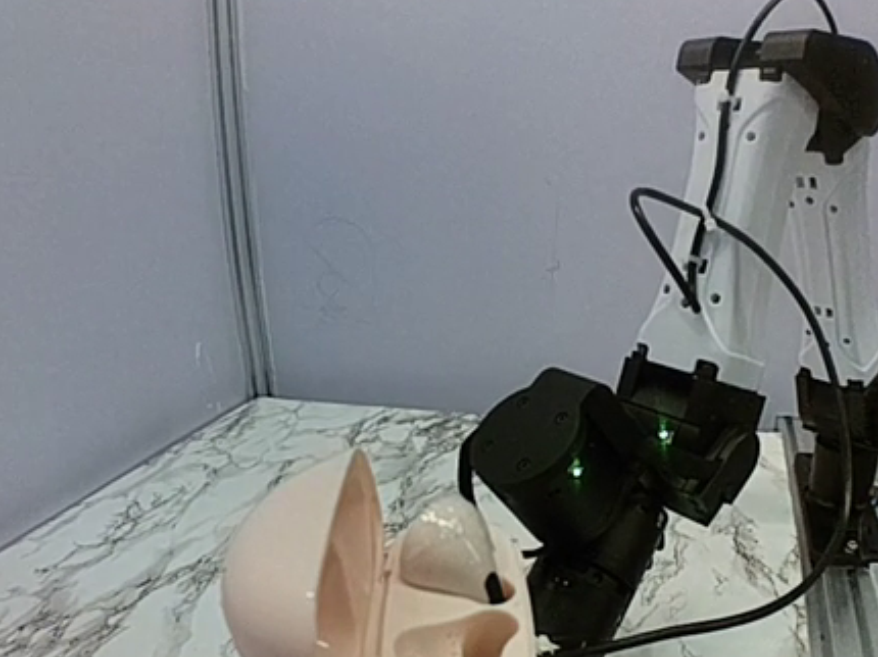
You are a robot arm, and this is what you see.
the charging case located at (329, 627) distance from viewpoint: 0.07 meters
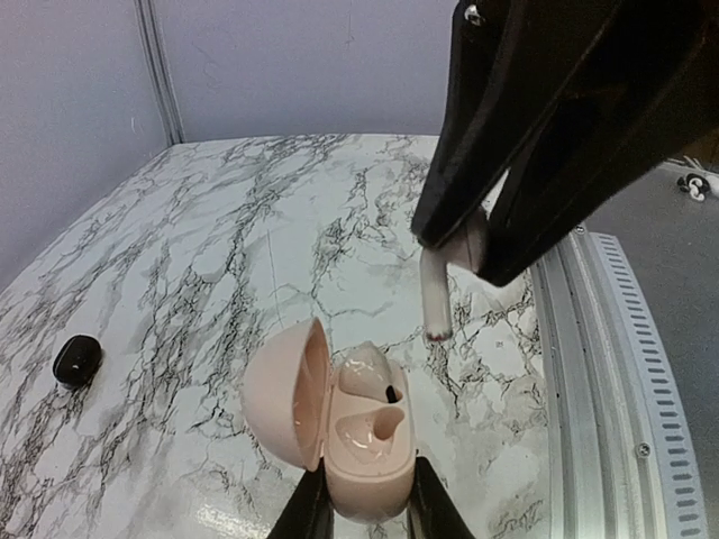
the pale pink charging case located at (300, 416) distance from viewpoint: 0.08 meters
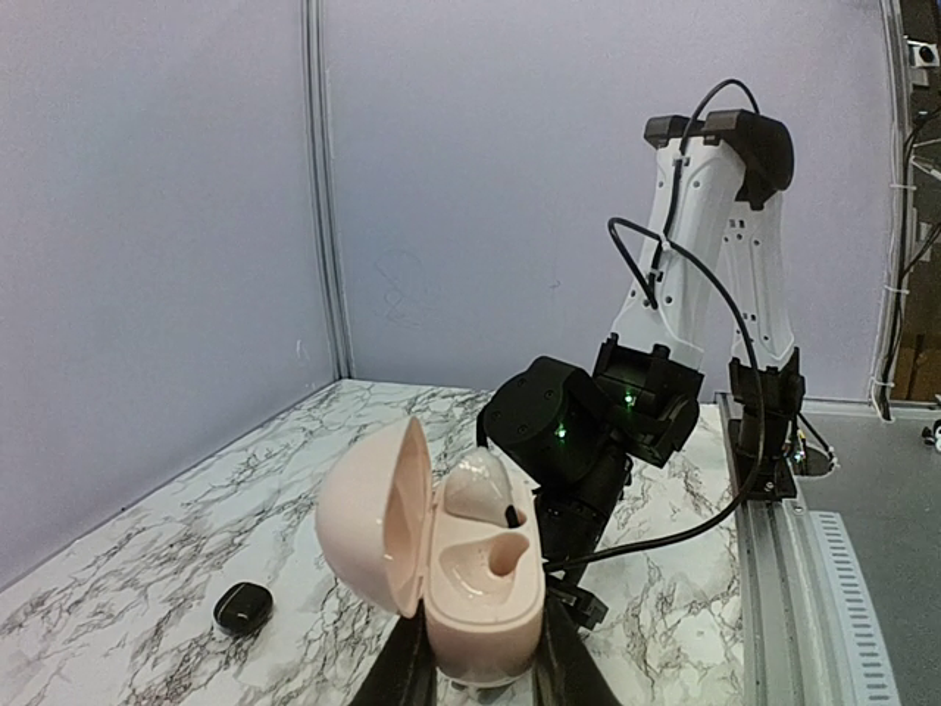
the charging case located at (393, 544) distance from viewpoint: 0.08 meters
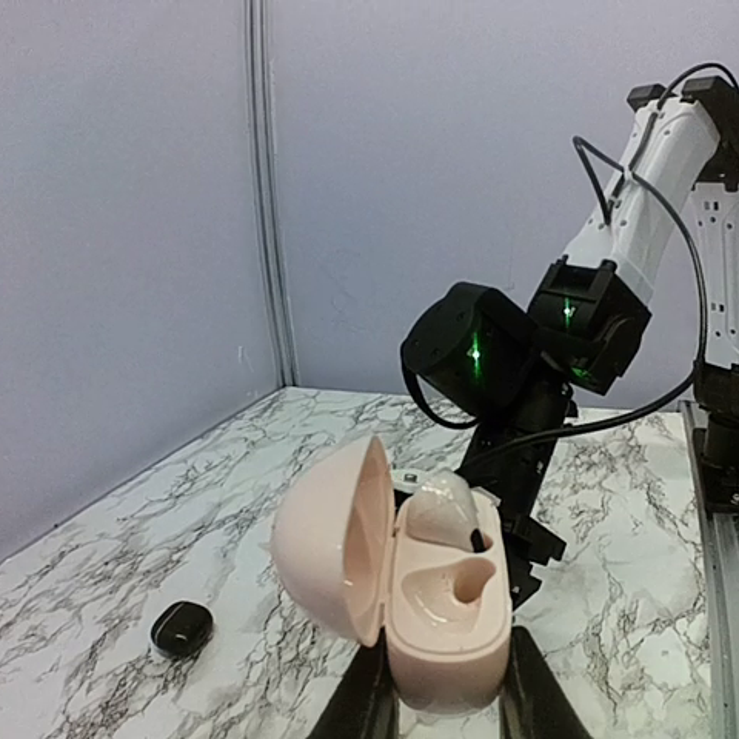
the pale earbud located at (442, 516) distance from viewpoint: 0.09 meters
